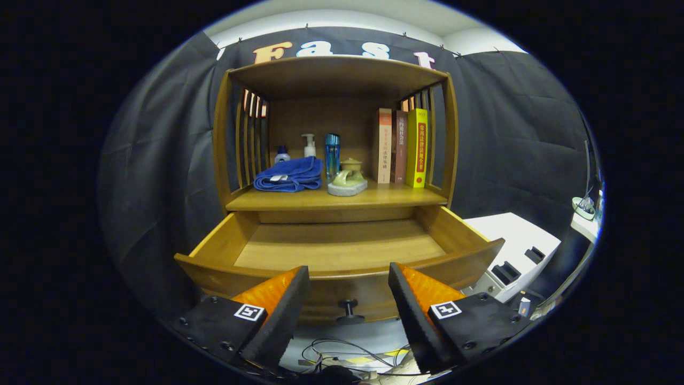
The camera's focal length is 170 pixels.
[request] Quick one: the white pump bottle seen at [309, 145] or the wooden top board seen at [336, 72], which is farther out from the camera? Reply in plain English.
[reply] The white pump bottle is deeper.
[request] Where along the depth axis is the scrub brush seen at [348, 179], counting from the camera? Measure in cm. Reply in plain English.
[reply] It's 47.7 cm away.
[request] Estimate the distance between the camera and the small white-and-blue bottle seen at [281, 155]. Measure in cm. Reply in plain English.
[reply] Close to 63.6 cm.
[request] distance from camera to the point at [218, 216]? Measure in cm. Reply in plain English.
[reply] The depth is 90.6 cm.
